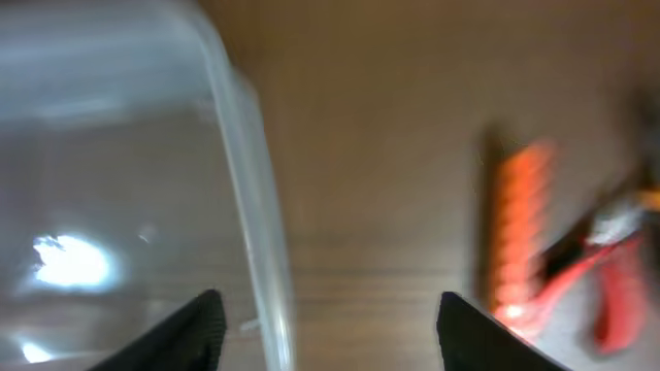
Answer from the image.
What's the distance from my viewpoint to the spot at pixel (476, 166), in centimeters? Digits only. -> 20.3
If I'm looking through this camera, how far away is the spot at pixel (568, 270), in centimeters? Digits only. -> 21.1
Estimate how far from the lens the spot at pixel (353, 68) is. Report lengths in centimeters. Digits only. -> 19.5
